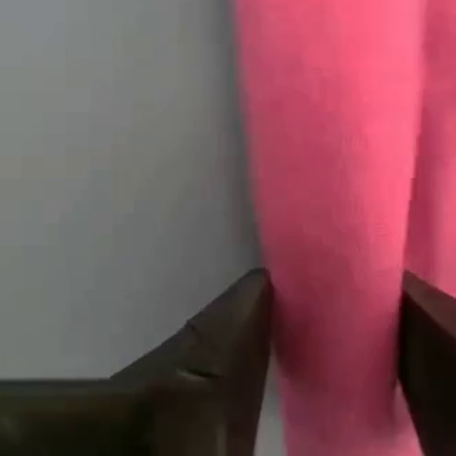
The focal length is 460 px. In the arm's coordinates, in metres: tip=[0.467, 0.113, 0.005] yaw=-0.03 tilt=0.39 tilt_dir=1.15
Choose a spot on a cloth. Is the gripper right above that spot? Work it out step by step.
Cloth: pixel (434, 82)
Spot straight below the gripper: (333, 284)
Error right in the image ≈ 0.029 m
Error up in the image ≈ 0.052 m
Image right, in the arm's axes = (cos(yaw), sin(yaw)) = (cos(-0.03), sin(-0.03)) = (1.000, -0.030)
Image up, in the arm's axes = (-sin(yaw), cos(yaw)) = (0.030, 1.000)
Move = error right × image right + error up × image up = 0.029 × (1.000, -0.030) + 0.052 × (0.030, 1.000) = (0.031, 0.051) m
New position = tip + move = (0.467, 0.113) + (0.031, 0.051) = (0.498, 0.164) m
Distance to move = √(0.031² + 0.051²) = 0.060 m
Lined up (within 0.02 m)? 0.060 ≥ 0.02, so no
